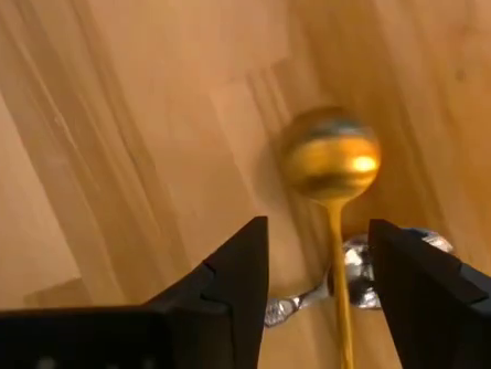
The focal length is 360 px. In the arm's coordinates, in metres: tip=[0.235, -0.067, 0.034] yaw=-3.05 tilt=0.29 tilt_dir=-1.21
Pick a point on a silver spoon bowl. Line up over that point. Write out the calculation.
Silver spoon bowl: at (360, 270)
Where the gripper would land: (326, 209)
Offset right in the image ≈ 0.014 m
Offset up in the image ≈ -0.028 m
Image right, in the arm's axes = (cos(yaw), sin(yaw)) = (cos(-3.05), sin(-3.05)) = (-0.996, -0.091)
Image up, in the arm's axes = (-sin(yaw), cos(yaw)) = (0.091, -0.996)
Move = offset right × image right + offset up × image up = 0.014 × (-0.996, -0.091) + (-0.028) × (0.091, -0.996) = (-0.016, 0.027) m
New position = tip + move = (0.235, -0.067) + (-0.016, 0.027) = (0.219, -0.040) m
Distance to move = √((-0.016)² + 0.027²) = 0.031 m
Lined up before the move (within 0.02 m)? 0.031 ≥ 0.02, so no
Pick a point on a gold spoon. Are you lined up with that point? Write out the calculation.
Gold spoon: at (329, 161)
Where the gripper would land: (326, 209)
Offset right in the image ≈ 0.001 m
Offset up in the image ≈ 0.019 m
Image right, in the arm's axes = (cos(yaw), sin(yaw)) = (cos(-3.05), sin(-3.05)) = (-0.996, -0.091)
Image up, in the arm's axes = (-sin(yaw), cos(yaw)) = (0.091, -0.996)
Move = offset right × image right + offset up × image up = 0.001 × (-0.996, -0.091) + 0.019 × (0.091, -0.996) = (0.001, -0.019) m
New position = tip + move = (0.235, -0.067) + (0.001, -0.019) = (0.236, -0.086) m
Distance to move = √(0.001² + (-0.019)²) = 0.019 m
Lined up (within 0.02 m)? 0.019 < 0.02, so yes
